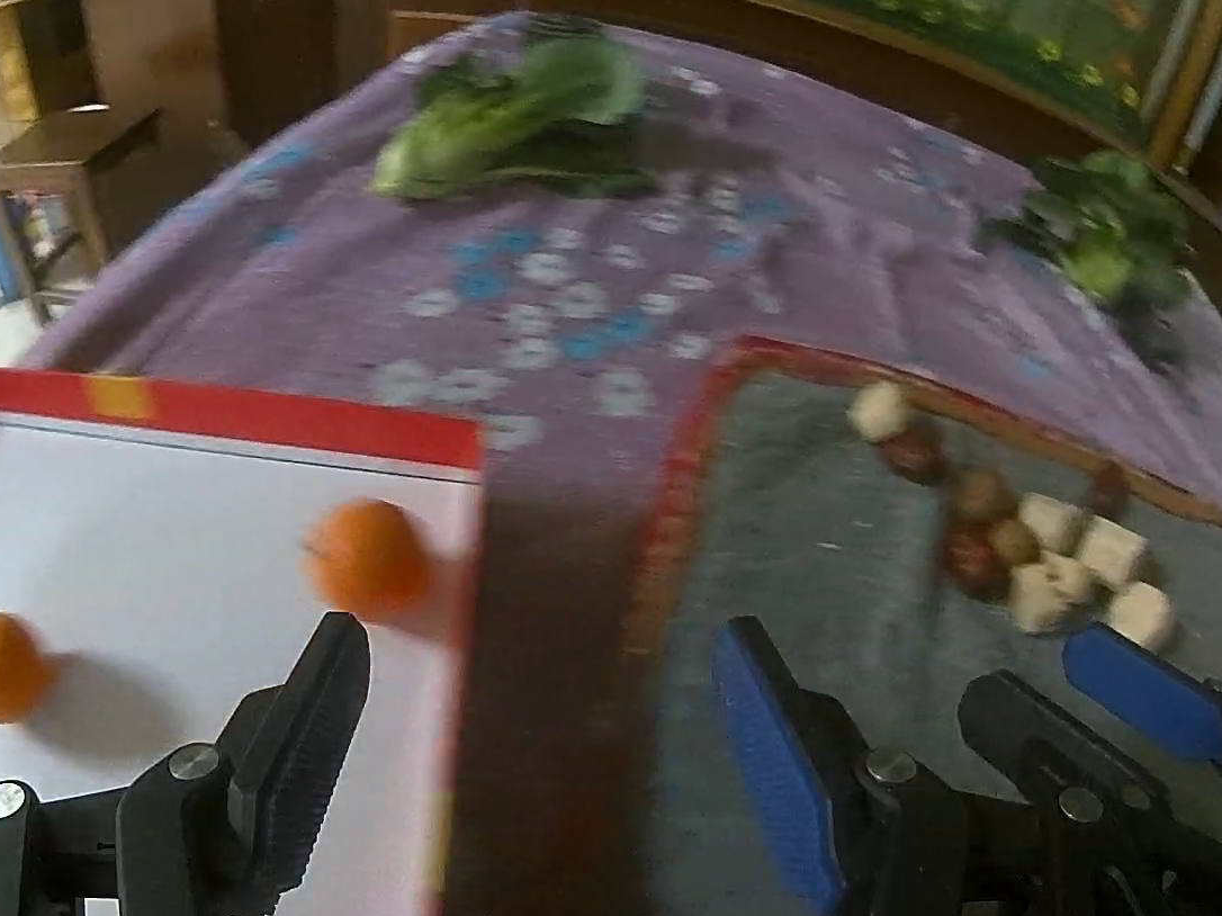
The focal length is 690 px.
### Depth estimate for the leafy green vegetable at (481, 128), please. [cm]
approximately 36.1 cm

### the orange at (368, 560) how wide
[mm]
approximately 33 mm

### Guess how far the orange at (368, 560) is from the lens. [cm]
approximately 18.5 cm

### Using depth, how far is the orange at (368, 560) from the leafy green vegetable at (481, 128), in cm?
approximately 28.0 cm

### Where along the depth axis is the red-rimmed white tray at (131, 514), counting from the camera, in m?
approximately 0.209 m

